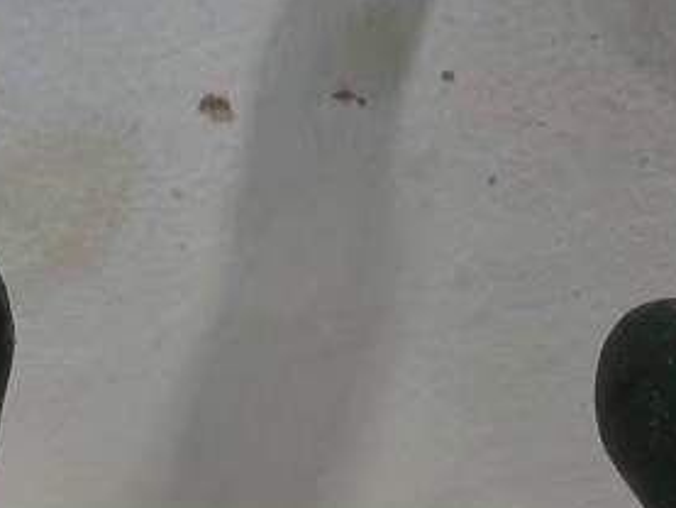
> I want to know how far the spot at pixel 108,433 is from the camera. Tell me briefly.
Estimated at 285 mm.
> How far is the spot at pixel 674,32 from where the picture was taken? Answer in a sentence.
The camera is 274 mm from the spot at pixel 674,32.
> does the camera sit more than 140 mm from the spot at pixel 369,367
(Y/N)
Y
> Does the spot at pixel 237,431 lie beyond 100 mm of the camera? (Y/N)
Y
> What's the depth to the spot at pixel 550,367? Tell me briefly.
Depth: 312 mm.
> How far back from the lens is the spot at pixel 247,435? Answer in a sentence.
Its depth is about 298 mm.
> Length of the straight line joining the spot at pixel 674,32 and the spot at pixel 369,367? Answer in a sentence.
That's roughly 126 mm.
